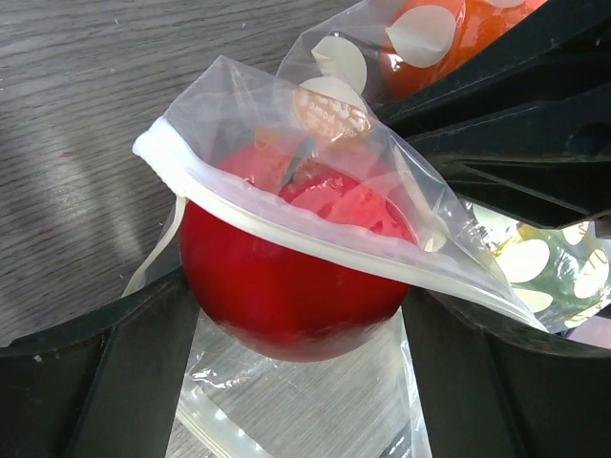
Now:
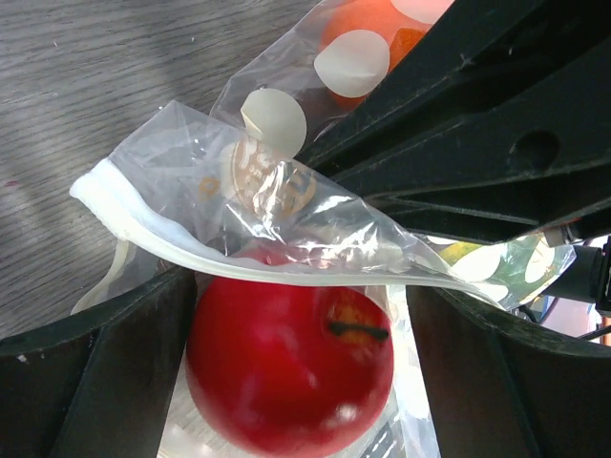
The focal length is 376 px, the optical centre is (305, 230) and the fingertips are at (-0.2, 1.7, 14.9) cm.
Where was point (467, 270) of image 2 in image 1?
[510, 266]
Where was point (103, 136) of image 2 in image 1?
[154, 114]
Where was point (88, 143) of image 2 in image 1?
[139, 120]
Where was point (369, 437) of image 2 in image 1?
[388, 438]
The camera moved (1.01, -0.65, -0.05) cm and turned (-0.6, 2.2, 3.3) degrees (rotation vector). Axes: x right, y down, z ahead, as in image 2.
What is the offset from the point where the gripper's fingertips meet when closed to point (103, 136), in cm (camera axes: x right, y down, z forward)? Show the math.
Match in image 1: (154, 114)
Lens distortion: small
With the camera's turn undone = (154, 114) rotated by (0.6, -2.2, -3.3) degrees = (130, 117)
Parallax in x = 130 - 103 = 27 px
Pixels from centre = 130 - 305 = -175 px
Depth = (focal length * move right - pixels from centre * move ahead) / parallax = (376 * 1.01 - (-175) * (-0.05)) / 27 = (379.76 - 8.75) / 27 = 371.01 / 27 = 13.7 cm
Right of the camera: about -7.5 cm
Down from the camera: about -3.5 cm
Offset = (right, down, depth) - fingertips = (-7.5, -3.5, 13.7) - (-0.2, 1.7, 14.9) = (-7.3, -5.2, -1.2) cm
Between the fingers? no
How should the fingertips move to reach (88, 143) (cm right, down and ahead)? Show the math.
Match in image 1: (139, 120)
Lens distortion: small
With the camera's turn undone = (139, 120) rotated by (0.6, -2.2, -3.3) degrees = (115, 124)
Parallax in x = 115 - 88 = 27 px
Pixels from centre = 115 - 305 = -190 px
Depth = (focal length * move right - pixels from centre * move ahead) / parallax = (376 * 1.01 - (-190) * (-0.05)) / 27 = (379.76 - 9.5) / 27 = 370.26 / 27 = 13.7 cm
Right of the camera = (x - centre x) * depth / focal length = (88 - 305) * 13.7 / 376 = -7.9 cm
Down from the camera = (y - centre y) * depth / focal length = (143 - 230) * 13.7 / 376 = -3.2 cm
Offset = (right, down, depth) - fingertips = (-7.9, -3.2, 13.7) - (-0.2, 1.7, 14.9) = (-7.7, -4.9, -1.2) cm
Between the fingers? no
